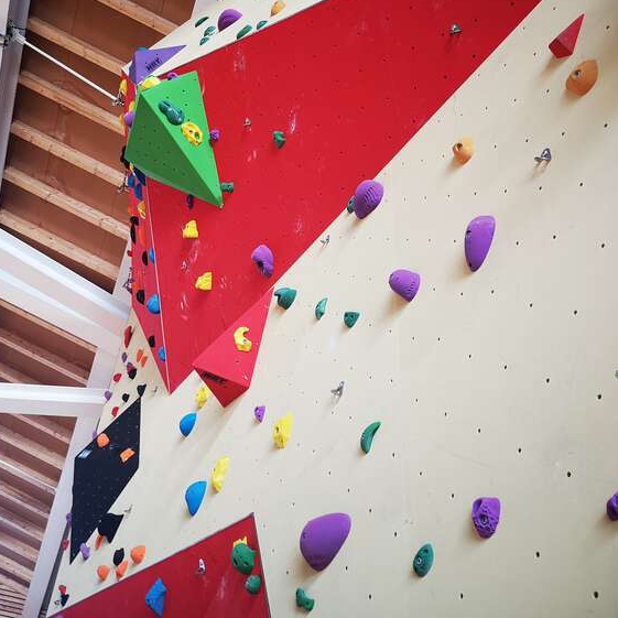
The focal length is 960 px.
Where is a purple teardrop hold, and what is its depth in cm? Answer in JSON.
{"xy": [324, 539], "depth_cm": 490.5}
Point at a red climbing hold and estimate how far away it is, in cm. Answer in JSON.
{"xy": [566, 39], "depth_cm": 485.1}
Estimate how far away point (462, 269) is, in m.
5.012
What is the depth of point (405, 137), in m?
5.758
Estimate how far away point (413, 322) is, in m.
5.150
